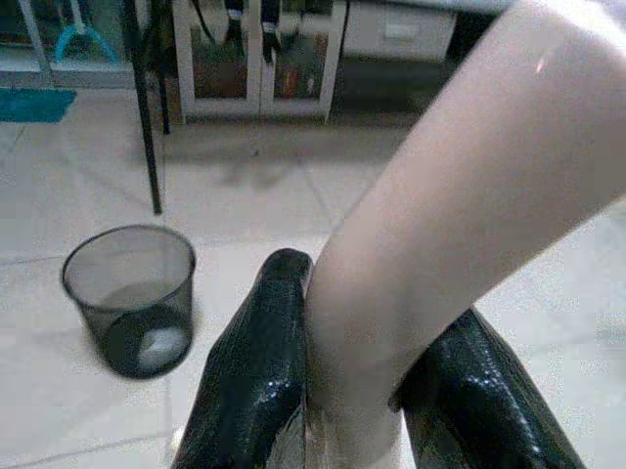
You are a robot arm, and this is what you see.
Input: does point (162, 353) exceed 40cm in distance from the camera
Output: Yes.
